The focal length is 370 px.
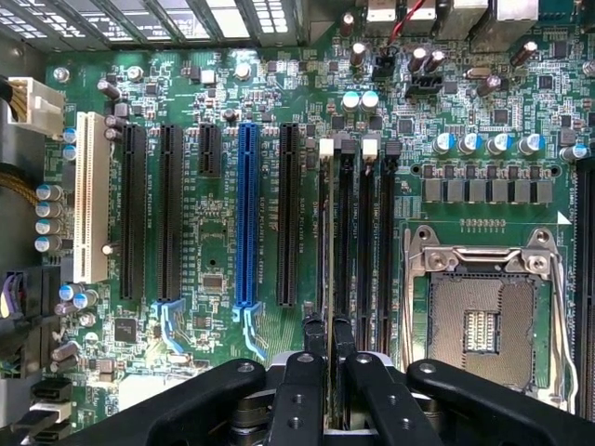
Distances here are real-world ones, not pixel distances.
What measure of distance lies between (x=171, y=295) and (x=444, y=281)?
13.7 centimetres

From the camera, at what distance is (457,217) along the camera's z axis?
0.590 feet

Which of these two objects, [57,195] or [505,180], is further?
[57,195]

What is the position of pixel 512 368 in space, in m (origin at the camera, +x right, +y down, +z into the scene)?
(0.105, 0.069, 0.176)

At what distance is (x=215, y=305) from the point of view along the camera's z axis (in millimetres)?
191

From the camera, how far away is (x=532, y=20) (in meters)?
0.151

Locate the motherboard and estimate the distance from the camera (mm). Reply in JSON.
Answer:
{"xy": [216, 252], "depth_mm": 191}

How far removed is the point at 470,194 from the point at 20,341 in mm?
208

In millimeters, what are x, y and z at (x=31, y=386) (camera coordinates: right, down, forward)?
(-142, 86, 194)

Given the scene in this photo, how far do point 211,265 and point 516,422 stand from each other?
147 millimetres

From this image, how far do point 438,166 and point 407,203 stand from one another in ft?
0.077

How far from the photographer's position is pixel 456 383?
0.321ft

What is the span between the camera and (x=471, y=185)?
17.4cm

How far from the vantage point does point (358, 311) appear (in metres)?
0.180

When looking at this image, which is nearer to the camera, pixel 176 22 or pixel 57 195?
pixel 176 22

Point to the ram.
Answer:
[327,373]

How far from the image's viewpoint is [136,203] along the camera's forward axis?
0.189 meters

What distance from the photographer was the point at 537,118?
0.581ft
